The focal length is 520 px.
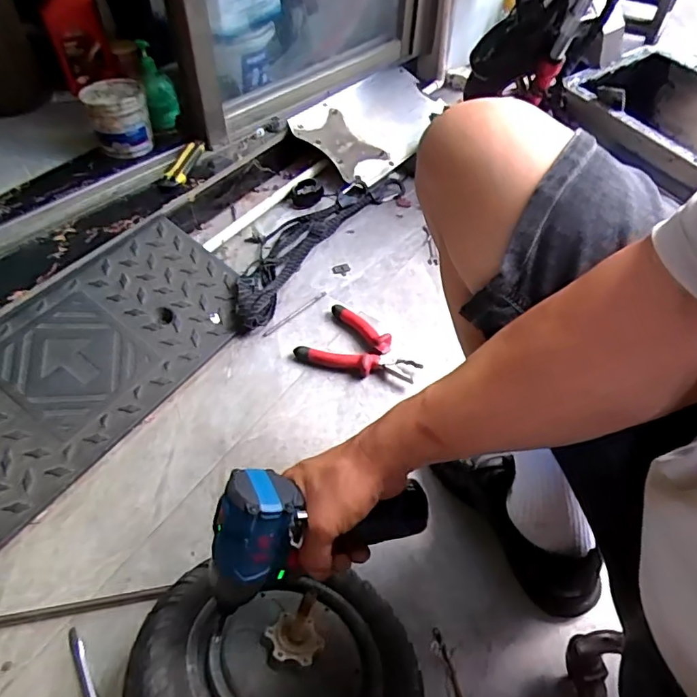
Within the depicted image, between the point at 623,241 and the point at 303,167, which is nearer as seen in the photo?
the point at 623,241

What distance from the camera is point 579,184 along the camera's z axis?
385 mm

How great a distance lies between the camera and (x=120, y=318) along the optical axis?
2.639ft

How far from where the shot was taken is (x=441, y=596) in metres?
0.583

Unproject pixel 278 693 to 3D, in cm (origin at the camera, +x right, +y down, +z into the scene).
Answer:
(-5.7, 27.9, 42.2)

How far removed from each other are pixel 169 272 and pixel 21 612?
20.11 inches

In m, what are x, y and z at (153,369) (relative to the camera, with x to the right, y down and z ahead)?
(-0.291, 0.031, 0.777)

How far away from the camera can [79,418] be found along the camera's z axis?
71.7 cm

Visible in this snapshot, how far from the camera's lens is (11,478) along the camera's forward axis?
660 mm

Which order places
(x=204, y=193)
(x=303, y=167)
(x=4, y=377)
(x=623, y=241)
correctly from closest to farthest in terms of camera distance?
(x=623, y=241) < (x=4, y=377) < (x=204, y=193) < (x=303, y=167)

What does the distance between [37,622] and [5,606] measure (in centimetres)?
4.1

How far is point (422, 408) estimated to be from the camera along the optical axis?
0.390 m

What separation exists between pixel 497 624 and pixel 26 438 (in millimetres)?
627

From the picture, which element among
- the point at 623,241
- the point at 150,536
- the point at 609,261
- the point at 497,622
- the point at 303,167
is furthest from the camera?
the point at 303,167

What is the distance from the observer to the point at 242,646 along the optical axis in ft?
1.476

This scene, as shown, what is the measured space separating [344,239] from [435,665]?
716 mm

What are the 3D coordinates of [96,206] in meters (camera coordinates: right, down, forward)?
(-0.452, -0.255, 0.937)

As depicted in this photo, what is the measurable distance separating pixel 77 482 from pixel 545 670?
1.977 ft

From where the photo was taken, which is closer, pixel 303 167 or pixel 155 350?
pixel 155 350

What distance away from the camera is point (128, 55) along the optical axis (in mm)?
1160

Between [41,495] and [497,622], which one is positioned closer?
[497,622]

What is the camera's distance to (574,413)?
0.341 metres
